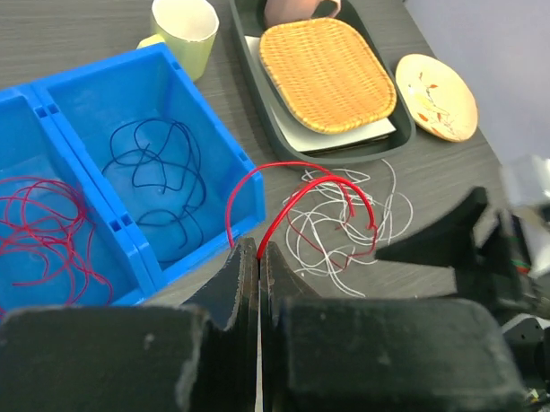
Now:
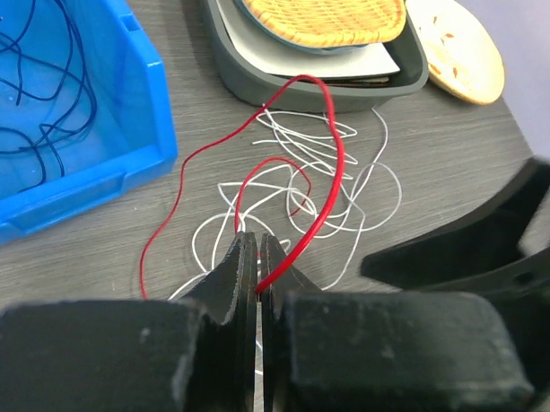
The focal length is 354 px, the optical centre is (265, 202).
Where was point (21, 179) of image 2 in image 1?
[174, 239]
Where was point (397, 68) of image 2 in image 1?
[394, 128]
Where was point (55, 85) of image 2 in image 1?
[180, 177]
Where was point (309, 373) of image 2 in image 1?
on the gripper
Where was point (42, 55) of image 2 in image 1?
[170, 159]
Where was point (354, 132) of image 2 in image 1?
[368, 177]
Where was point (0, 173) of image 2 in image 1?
[164, 237]
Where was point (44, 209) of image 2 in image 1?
[203, 259]
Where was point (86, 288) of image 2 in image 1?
hidden
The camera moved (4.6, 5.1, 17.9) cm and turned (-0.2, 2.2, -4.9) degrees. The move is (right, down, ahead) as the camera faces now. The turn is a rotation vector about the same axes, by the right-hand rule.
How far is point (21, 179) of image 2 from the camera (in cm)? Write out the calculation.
Match in image 1: (174, 239)
Lens distortion: small
Without the rotation = (174, 239) rotated by (0.2, -2.2, 4.9) degrees = (157, 230)
Disparity in x = 157 - 21 = 136 px
Pixels from centre = 157 - 265 = -108 px
Depth = (focal length * move right - pixels from centre * move ahead) / disparity = (354 * 4.6 - (-108) * 17.9) / 136 = (1628.4 - (-1933.2)) / 136 = 3561.6 / 136 = 26.2 cm
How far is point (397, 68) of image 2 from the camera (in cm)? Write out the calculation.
Match in image 1: (394, 128)
Lens distortion: small
Without the rotation = (394, 128) rotated by (0.2, -2.2, 4.9) degrees = (385, 138)
Disparity in y = 138 - 68 = 70 px
Pixels from centre = 138 - 202 = -64 px
Depth = (focal length * move down - pixels from centre * move ahead) / disparity = (354 * 5.1 - (-64) * 17.9) / 70 = (1805.4 - (-1145.6)) / 70 = 2951 / 70 = 42.2 cm
